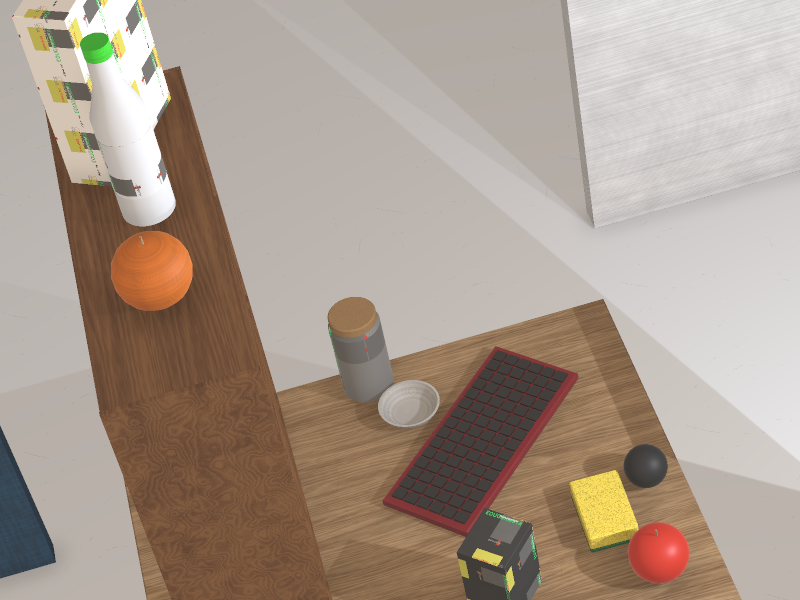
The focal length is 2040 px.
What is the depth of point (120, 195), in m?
2.192
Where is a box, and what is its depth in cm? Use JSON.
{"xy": [499, 559], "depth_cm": 244.7}
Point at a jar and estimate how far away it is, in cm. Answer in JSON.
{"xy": [360, 349], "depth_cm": 273.7}
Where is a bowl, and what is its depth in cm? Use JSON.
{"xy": [409, 404], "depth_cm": 279.9}
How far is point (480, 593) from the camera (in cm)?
250.5
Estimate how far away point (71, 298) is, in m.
4.015
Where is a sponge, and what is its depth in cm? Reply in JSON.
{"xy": [603, 510], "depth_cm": 258.6}
